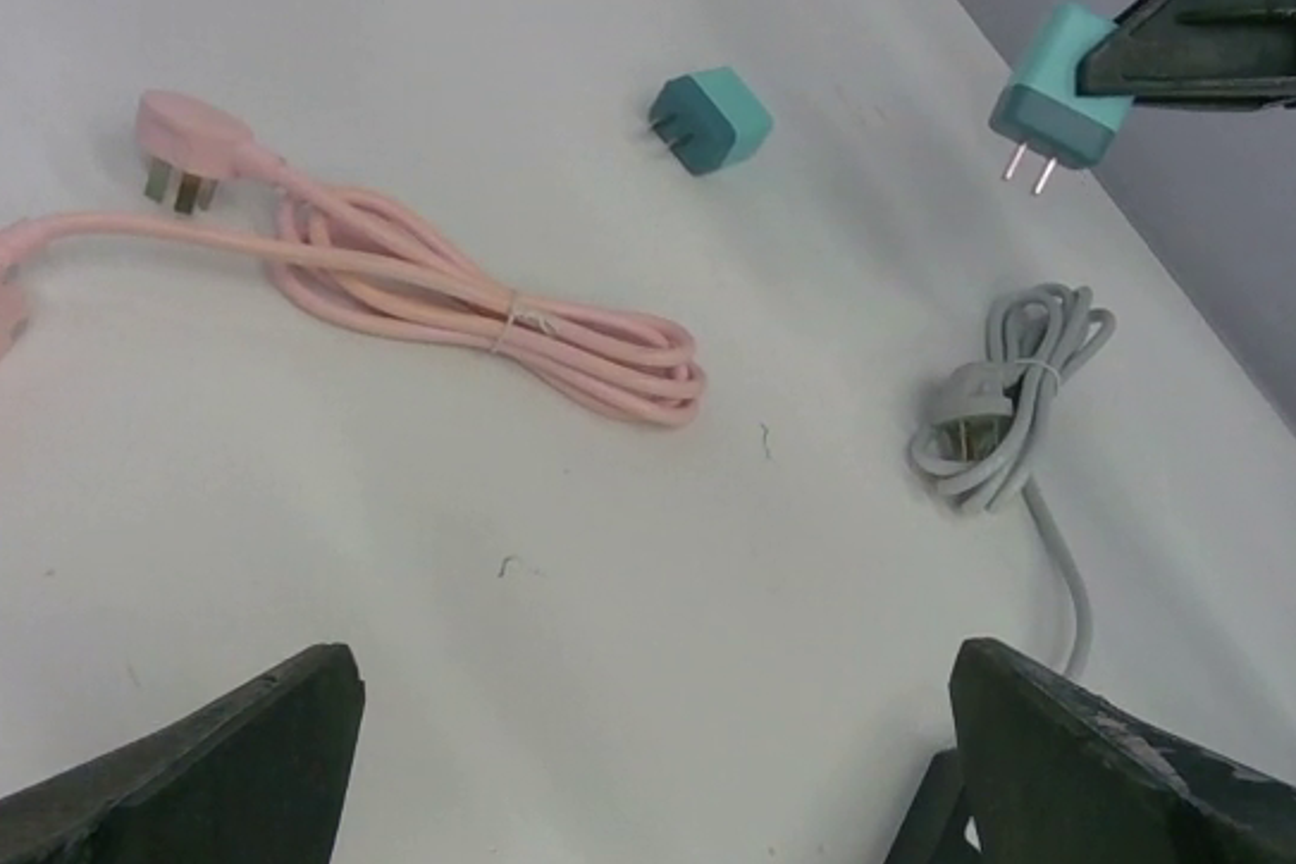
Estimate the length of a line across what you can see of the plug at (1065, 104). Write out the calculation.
Real span ≈ 4.2 cm
Edges: (1013, 76), (1116, 132)
Apparent span = √((1116 − 1013)² + (132 − 76)²) = 117 px
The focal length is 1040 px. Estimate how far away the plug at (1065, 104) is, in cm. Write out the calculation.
Depth = focal length × real span / apparent span = 1040 × 4.2 / 117 = 37.3 cm
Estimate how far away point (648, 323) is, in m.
0.414
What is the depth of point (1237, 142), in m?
0.667
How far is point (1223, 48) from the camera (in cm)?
35.4
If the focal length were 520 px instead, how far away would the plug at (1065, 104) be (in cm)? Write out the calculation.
Depth = focal length × real span / apparent span = 520 × 4.2 / 117 = 18.7 cm
